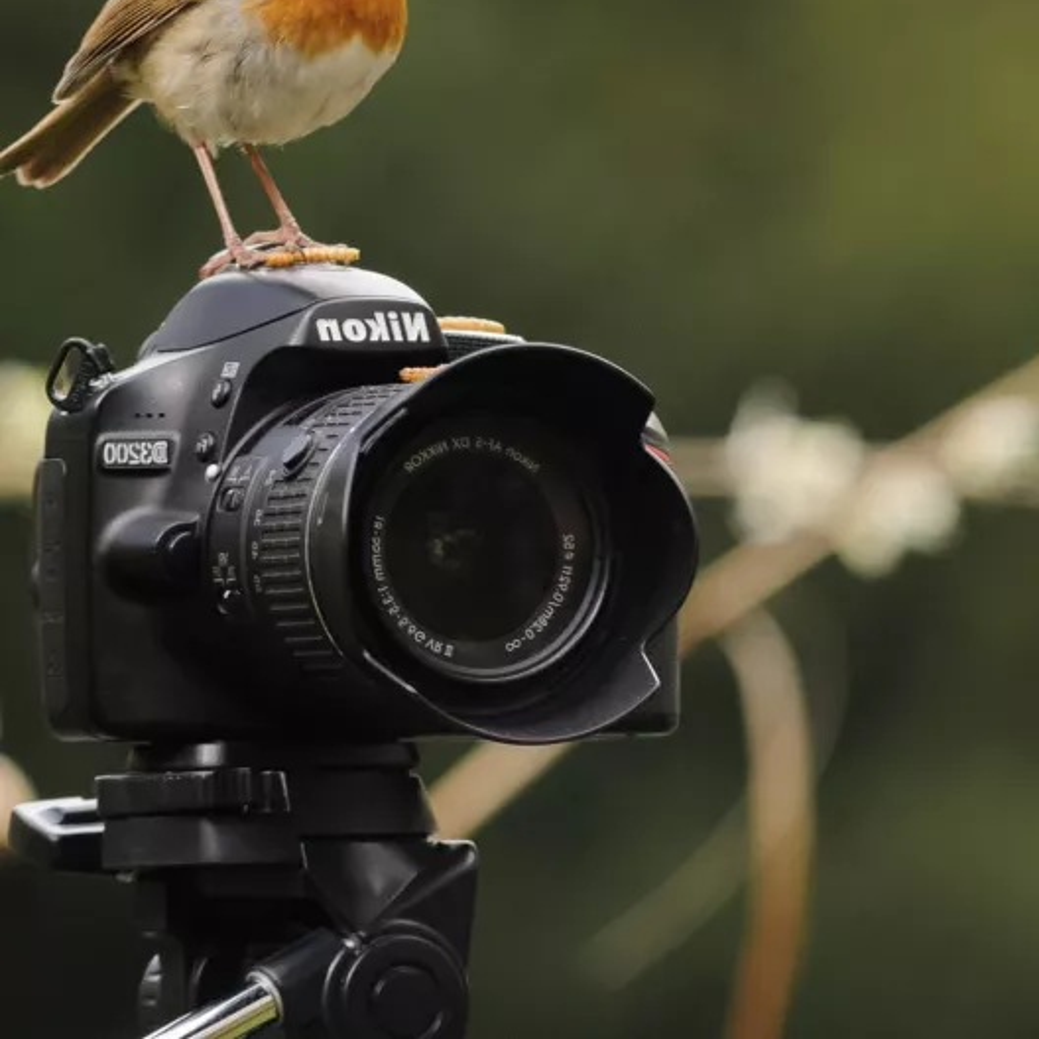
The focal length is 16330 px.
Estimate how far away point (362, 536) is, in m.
2.90
